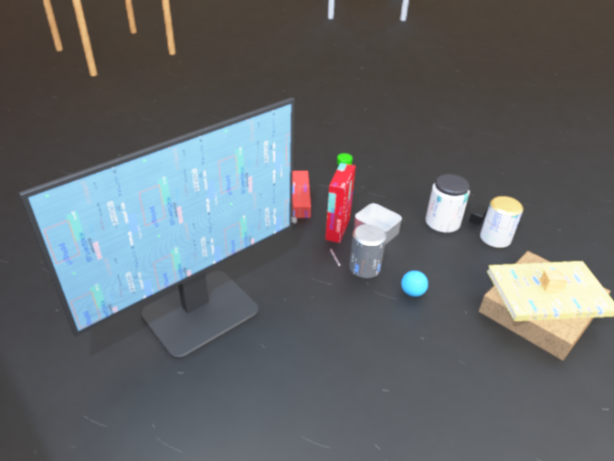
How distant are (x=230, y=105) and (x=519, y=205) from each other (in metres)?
1.097

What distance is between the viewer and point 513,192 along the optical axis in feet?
4.991

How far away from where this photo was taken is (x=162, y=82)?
2064 mm

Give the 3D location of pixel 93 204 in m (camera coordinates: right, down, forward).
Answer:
(-0.340, -0.042, 0.801)

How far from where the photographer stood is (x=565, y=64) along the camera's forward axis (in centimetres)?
229.5

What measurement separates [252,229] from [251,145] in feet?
0.653

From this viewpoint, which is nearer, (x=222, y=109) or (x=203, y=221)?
(x=203, y=221)

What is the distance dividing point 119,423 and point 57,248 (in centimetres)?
34.4

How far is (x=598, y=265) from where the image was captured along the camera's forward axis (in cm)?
128.8

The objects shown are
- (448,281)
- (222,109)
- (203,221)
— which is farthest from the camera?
(222,109)

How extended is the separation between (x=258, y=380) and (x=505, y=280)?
22.44 inches

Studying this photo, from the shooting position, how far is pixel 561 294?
1.111 metres

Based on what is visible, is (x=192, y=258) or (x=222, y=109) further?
(x=222, y=109)

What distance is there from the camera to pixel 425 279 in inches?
45.63

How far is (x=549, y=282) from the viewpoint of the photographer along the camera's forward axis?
3.590 feet

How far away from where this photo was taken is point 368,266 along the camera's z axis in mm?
1195

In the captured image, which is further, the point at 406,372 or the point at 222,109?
the point at 222,109

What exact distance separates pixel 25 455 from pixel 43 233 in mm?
398

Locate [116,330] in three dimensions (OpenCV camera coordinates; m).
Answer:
(-0.405, 0.213, 1.071)

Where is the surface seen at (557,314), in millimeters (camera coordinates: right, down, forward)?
(502, 168, 1070)

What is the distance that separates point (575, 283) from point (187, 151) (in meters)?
0.856

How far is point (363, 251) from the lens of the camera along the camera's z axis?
1.171 metres

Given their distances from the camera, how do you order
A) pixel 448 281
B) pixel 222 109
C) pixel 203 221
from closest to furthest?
1. pixel 203 221
2. pixel 448 281
3. pixel 222 109
